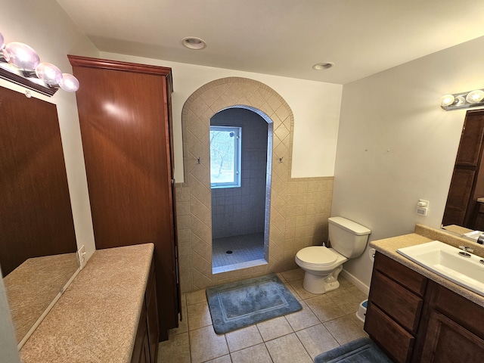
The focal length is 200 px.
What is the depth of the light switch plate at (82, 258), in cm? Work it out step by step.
Edges: (80, 246), (83, 267)
True span ~ 12.4 cm
Apparent span = sqrt((83 - 80)**2 + (267 - 246)**2) = 21 px
Depth = focal length * true span / apparent span = 200 * 12.4 / 21 = 118.1 cm
